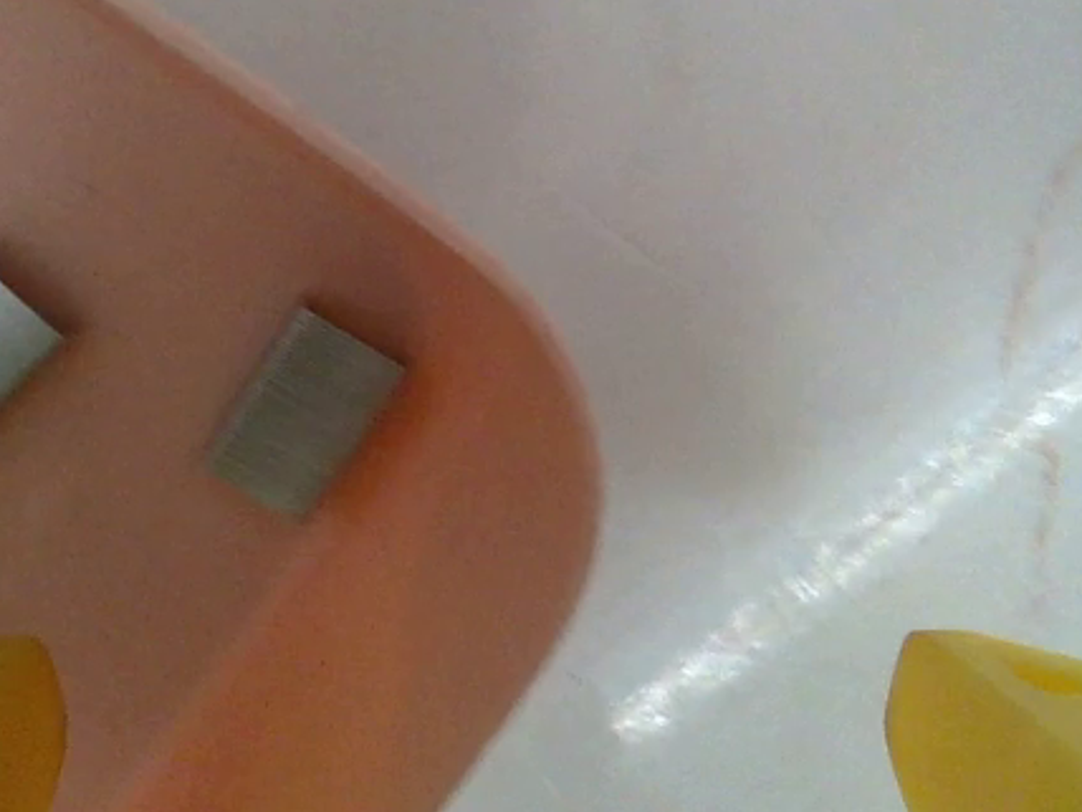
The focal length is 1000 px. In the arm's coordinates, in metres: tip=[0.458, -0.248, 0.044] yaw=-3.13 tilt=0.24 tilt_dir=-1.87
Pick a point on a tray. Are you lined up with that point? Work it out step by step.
Tray: pixel (458, 469)
Going straight down, the gripper lands at: (462, 587)
Offset right in the picture ≈ -0.001 m
Offset up in the picture ≈ 0.015 m
Picture right, in the arm's axes = (cos(yaw), sin(yaw)) = (cos(-3.13), sin(-3.13)) = (-1.000, -0.012)
Picture up, in the arm's axes = (-sin(yaw), cos(yaw)) = (0.012, -1.000)
Move = offset right * picture right + offset up * picture up = -0.001 * (-1.000, -0.012) + 0.015 * (0.012, -1.000) = (0.001, -0.015) m
Goal = tip + move = (0.458, -0.248) + (0.001, -0.015) = (0.459, -0.263) m
Distance to move = sqrt(0.001^2 + (-0.015)^2) = 0.015 m
Lined up (within 0.02 m)? 0.015 < 0.02, so yes
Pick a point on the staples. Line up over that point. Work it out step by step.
Staples: pixel (307, 411)
Going straight down, the gripper lands at: (462, 587)
Offset right in the picture ≈ -0.016 m
Offset up in the picture ≈ 0.023 m
Picture right, in the arm's axes = (cos(yaw), sin(yaw)) = (cos(-3.13), sin(-3.13)) = (-1.000, -0.012)
Picture up, in the arm's axes = (-sin(yaw), cos(yaw)) = (0.012, -1.000)
Move = offset right * picture right + offset up * picture up = -0.016 * (-1.000, -0.012) + 0.023 * (0.012, -1.000) = (0.016, -0.023) m
Goal = tip + move = (0.458, -0.248) + (0.016, -0.023) = (0.474, -0.271) m
Distance to move = sqrt(0.016^2 + (-0.023)^2) = 0.028 m
Lined up before the move (within 0.02 m)? 0.028 >= 0.02, so no
